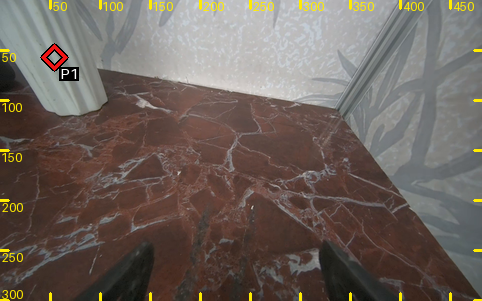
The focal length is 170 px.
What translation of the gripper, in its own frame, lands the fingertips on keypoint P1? 0.217m left, then 0.091m up, then 0.174m forward
